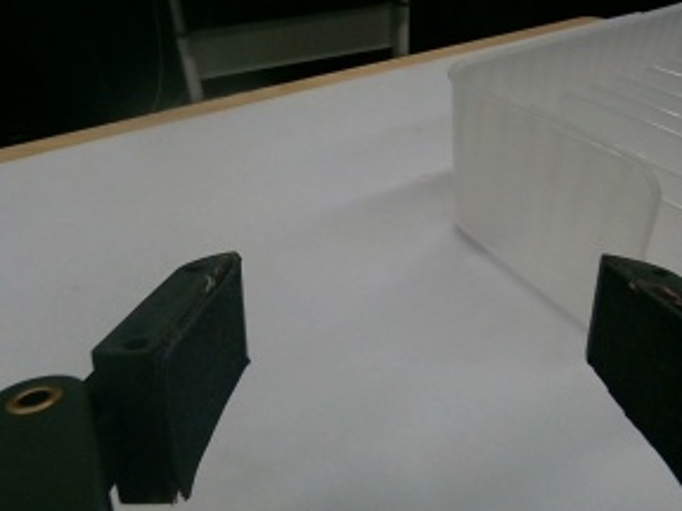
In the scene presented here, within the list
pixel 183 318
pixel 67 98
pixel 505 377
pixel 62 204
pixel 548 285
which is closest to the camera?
pixel 183 318

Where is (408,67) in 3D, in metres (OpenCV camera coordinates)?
(0.070, -0.192, 0.521)

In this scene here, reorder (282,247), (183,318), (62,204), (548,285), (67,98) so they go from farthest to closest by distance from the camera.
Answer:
(67,98), (62,204), (282,247), (548,285), (183,318)

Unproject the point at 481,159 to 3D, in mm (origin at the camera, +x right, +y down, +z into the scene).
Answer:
(69, -47, 246)

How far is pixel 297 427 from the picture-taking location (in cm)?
20.4

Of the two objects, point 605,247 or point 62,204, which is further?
point 62,204

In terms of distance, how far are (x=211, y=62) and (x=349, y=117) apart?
138.5 centimetres

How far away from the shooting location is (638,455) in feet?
0.603

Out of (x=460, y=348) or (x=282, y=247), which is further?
(x=282, y=247)

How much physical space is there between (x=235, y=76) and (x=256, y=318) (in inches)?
65.01

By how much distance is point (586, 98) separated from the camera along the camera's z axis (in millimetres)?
305

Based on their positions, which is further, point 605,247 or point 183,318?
point 605,247

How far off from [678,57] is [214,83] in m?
1.598

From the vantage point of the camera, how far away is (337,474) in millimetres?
188

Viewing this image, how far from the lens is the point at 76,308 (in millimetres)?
265

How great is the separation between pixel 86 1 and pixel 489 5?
1.223 m

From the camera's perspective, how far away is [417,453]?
0.631 feet

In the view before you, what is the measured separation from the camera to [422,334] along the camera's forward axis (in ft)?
0.780

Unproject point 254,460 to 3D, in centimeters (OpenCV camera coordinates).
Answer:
(-3.2, 7.7, 19.5)

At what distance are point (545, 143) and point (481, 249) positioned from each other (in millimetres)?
90

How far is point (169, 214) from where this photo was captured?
1.070 feet

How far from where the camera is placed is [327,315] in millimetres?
251

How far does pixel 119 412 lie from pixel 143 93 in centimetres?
187.2
